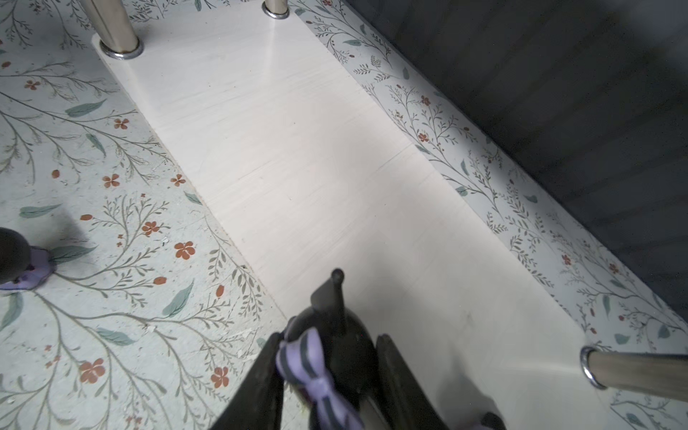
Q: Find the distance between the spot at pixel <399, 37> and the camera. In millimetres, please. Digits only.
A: 447
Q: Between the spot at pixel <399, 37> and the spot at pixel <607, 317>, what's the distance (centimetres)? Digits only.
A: 51.4
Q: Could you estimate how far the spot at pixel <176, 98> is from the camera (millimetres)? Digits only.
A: 202
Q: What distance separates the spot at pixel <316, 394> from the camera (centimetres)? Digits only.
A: 7.0
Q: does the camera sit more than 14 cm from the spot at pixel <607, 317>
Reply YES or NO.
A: YES
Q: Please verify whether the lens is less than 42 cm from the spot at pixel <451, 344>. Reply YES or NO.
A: YES
